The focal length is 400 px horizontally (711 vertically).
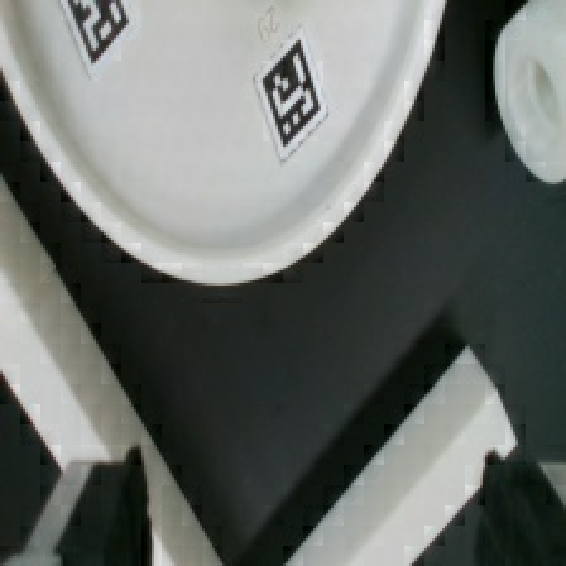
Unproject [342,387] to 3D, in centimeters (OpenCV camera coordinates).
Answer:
(3.0, 3.3, 21.5)

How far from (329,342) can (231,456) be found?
2.56 inches

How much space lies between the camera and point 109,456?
188 millimetres

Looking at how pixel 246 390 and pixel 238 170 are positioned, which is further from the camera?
pixel 246 390

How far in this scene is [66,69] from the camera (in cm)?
17.6

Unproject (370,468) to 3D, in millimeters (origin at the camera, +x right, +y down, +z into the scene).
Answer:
(44, 57, 212)

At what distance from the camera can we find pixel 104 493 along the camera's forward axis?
73 mm

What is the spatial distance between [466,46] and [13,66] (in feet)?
0.660

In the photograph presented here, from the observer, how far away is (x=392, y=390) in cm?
21.7

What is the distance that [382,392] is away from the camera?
21.7cm

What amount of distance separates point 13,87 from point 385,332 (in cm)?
18.3

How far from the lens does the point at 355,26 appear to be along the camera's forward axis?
181 millimetres

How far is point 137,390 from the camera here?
211 millimetres

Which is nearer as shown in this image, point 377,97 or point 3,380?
point 377,97

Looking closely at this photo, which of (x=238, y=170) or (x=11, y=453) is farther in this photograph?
(x=11, y=453)

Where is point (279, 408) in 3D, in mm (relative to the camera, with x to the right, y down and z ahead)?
(-4, 40, 216)

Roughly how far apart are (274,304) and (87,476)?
135 millimetres

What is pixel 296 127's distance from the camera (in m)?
0.187

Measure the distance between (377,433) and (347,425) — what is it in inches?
0.68

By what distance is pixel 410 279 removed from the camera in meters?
0.207

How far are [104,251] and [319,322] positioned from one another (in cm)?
11.0
